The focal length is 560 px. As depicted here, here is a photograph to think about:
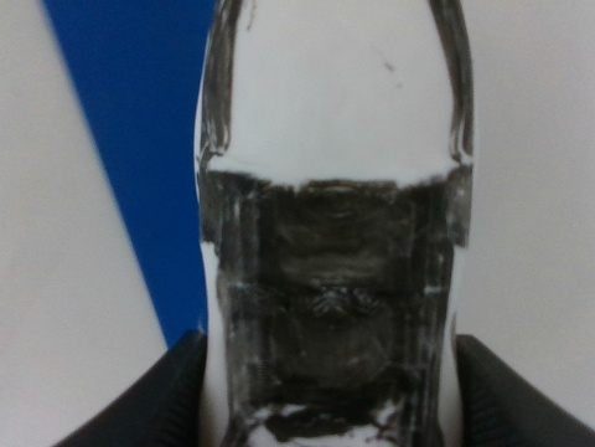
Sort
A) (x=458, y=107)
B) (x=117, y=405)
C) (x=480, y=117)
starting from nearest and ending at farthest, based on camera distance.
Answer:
(x=117, y=405) → (x=458, y=107) → (x=480, y=117)

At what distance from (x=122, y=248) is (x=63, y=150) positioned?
37 mm

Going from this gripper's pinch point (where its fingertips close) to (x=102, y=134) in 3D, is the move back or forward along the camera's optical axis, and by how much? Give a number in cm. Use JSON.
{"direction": "forward", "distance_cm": 5.6}

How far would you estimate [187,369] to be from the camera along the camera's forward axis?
0.096m

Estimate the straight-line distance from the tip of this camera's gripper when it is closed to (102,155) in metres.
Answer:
0.104

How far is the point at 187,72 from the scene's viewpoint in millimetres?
172

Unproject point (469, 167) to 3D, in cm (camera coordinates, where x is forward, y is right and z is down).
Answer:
(20.5, 6.3, -2.1)

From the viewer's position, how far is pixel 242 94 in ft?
0.297

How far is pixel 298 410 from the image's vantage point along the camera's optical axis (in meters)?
0.091

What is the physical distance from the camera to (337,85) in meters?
0.089

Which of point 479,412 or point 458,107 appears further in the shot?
point 458,107

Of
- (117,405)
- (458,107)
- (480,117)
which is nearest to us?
(117,405)

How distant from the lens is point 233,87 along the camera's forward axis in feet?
0.298

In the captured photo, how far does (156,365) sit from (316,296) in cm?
3.1

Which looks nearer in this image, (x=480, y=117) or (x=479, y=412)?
(x=479, y=412)

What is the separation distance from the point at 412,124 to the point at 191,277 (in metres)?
0.124

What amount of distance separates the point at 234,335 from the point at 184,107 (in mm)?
102

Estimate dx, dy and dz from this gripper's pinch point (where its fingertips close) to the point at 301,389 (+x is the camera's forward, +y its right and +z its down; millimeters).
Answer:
(-28, -6, -5)

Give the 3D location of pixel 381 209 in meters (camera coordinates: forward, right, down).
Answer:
(0.089, 0.013, -0.002)

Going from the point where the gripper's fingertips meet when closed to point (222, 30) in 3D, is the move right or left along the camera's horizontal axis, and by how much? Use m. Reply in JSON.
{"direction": "left", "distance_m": 0.019}

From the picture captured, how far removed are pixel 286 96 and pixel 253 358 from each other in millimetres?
43

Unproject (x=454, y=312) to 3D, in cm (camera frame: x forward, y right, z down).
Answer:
(21.7, 6.1, 3.4)

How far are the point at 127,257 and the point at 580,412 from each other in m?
0.191

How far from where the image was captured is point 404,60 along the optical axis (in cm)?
9.1

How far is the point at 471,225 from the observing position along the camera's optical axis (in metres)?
0.211

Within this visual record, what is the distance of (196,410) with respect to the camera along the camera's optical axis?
9.7cm
